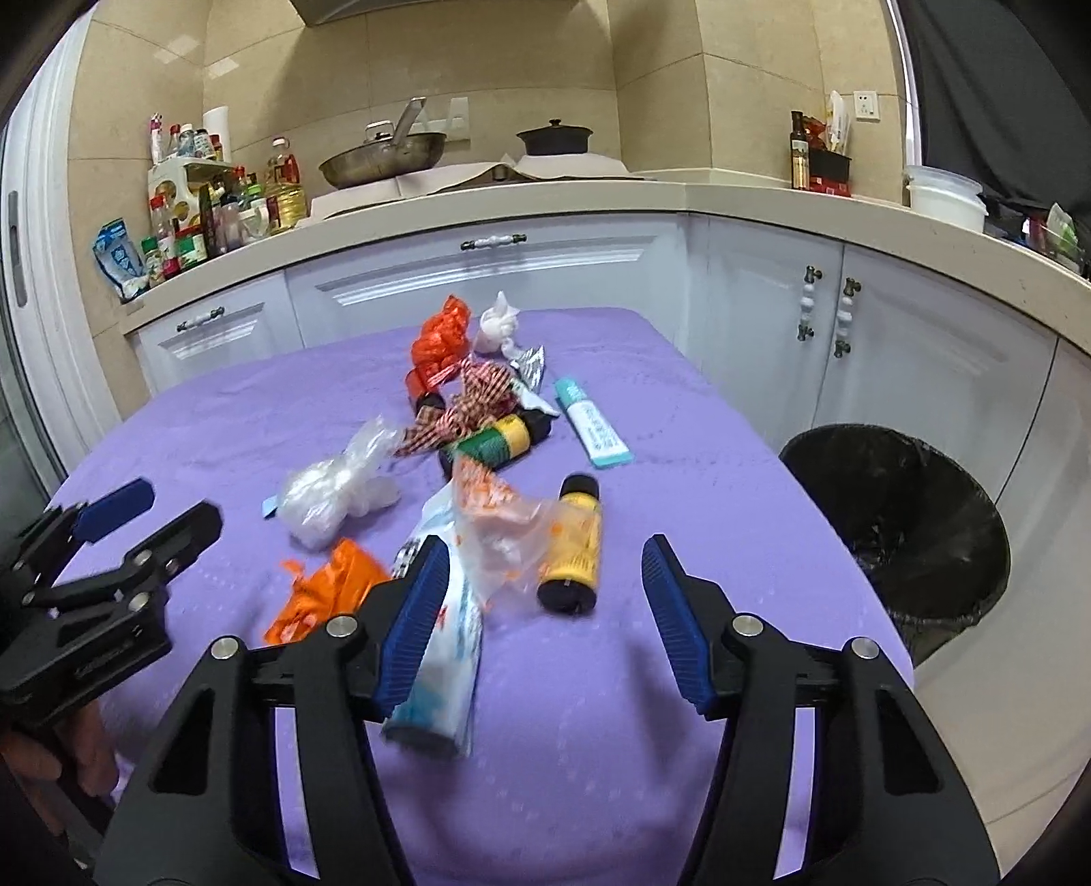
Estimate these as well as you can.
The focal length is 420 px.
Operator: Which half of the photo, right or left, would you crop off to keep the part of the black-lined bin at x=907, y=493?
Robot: left
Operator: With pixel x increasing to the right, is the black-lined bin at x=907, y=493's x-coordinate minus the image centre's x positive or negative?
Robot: positive
